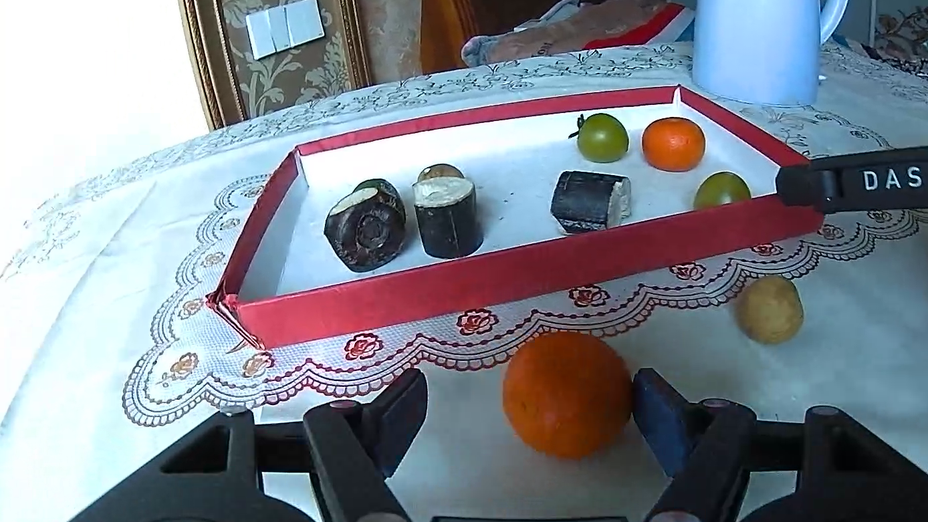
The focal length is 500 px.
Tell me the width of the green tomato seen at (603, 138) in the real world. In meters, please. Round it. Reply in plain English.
Something like 0.04 m.
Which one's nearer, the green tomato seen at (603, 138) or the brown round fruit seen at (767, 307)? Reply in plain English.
The closer one is the brown round fruit.
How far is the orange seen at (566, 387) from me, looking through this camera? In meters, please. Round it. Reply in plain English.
The depth is 0.13 m.
